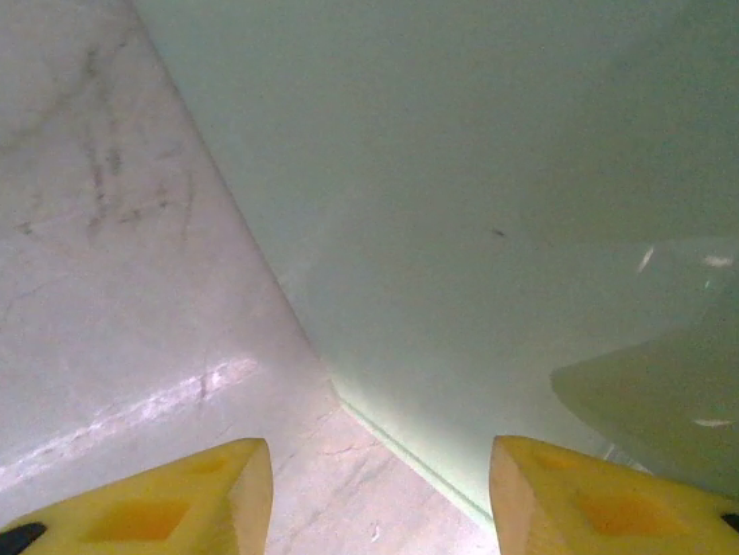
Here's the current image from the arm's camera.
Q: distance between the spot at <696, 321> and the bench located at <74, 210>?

13.4 cm

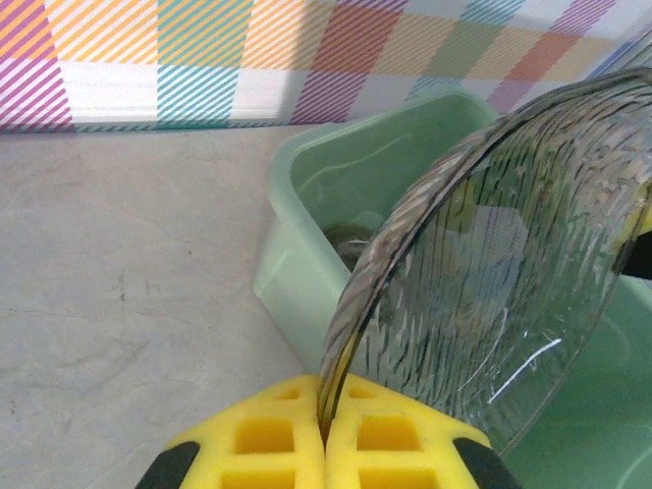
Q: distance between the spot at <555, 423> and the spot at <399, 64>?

45.5 cm

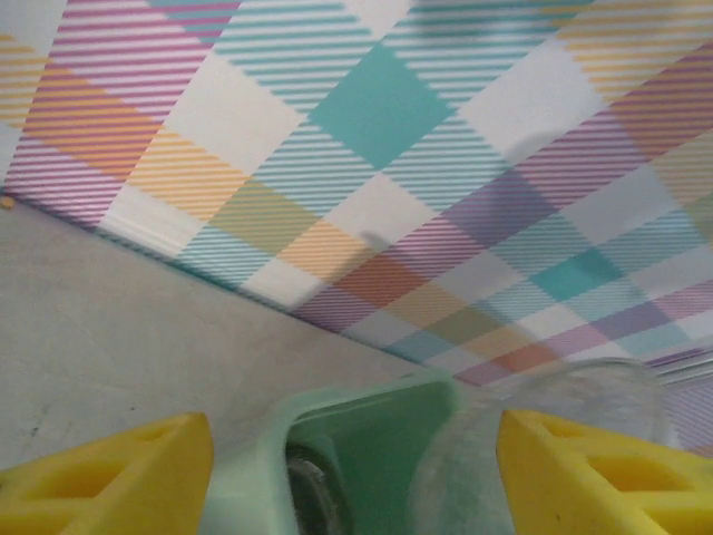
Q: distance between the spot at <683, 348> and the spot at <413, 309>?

48.3 cm

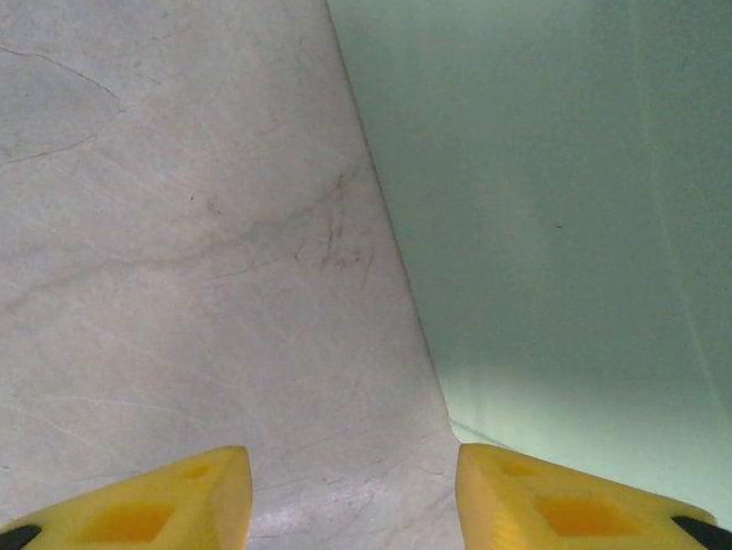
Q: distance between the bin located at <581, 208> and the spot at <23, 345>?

19.3 cm

